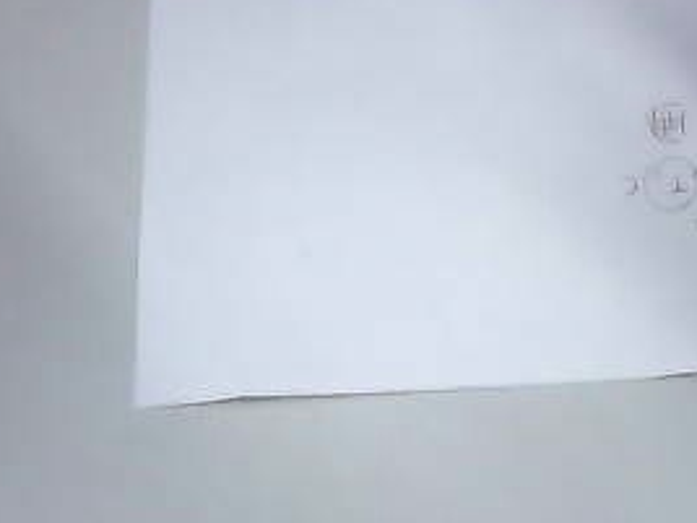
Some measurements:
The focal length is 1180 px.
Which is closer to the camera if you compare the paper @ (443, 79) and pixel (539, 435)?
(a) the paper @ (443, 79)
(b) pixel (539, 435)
(b) pixel (539, 435)
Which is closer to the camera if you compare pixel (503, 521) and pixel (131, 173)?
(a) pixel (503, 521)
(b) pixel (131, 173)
(a) pixel (503, 521)
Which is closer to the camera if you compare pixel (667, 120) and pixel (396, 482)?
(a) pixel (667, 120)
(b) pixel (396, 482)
(b) pixel (396, 482)
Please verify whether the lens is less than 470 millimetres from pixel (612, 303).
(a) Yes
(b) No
(a) Yes
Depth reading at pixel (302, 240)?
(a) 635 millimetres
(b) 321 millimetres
(b) 321 millimetres
